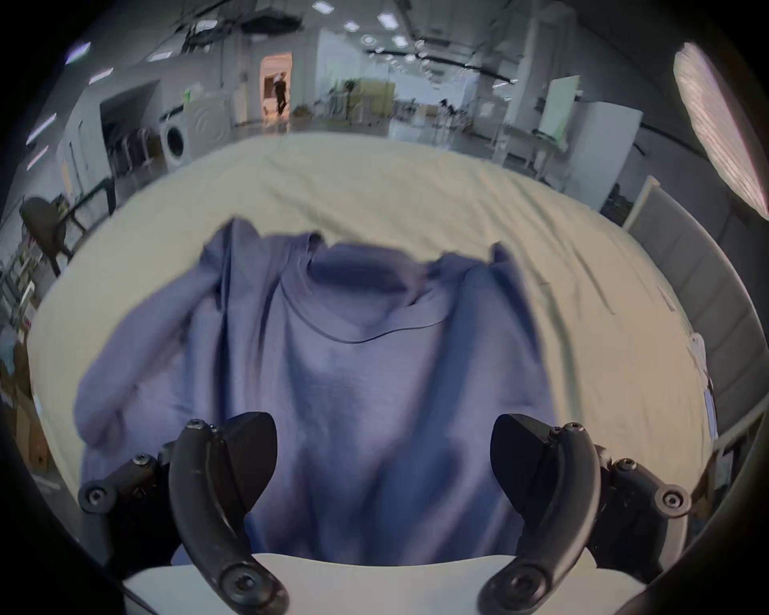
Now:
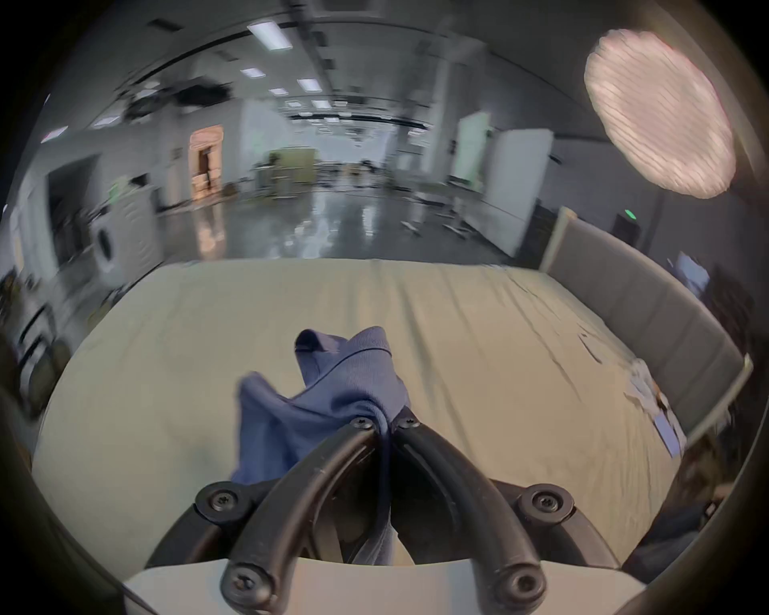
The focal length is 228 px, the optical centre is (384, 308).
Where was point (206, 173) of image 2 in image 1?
[275, 98]
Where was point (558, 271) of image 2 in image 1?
[639, 232]
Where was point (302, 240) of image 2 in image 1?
hidden
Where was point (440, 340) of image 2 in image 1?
[554, 217]
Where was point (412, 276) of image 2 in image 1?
[517, 178]
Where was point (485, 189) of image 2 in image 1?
[570, 151]
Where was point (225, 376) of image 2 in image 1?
[354, 179]
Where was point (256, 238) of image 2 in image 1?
hidden
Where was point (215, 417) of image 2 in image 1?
[344, 199]
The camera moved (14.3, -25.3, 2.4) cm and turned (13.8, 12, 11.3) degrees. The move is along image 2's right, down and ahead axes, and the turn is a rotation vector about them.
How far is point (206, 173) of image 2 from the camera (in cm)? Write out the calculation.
In image 1: (275, 98)
Lens distortion: too large to triangulate
Estimated depth ≈ 447.6 cm
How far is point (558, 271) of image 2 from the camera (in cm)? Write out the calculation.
In image 1: (639, 232)
Lens distortion: too large to triangulate
Estimated depth ≈ 95.2 cm
